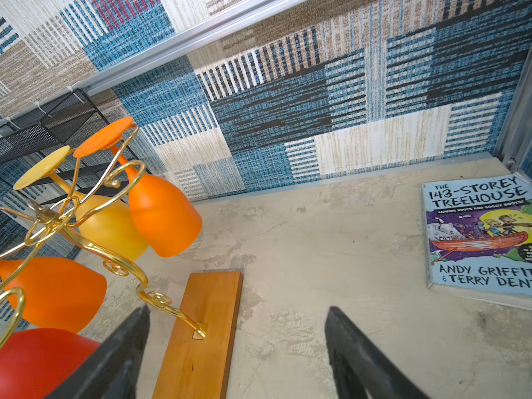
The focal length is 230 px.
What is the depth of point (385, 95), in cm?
44.6
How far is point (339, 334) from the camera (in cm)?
8.3
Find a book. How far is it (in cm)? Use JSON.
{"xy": [491, 256], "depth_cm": 31.8}
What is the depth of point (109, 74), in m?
0.46
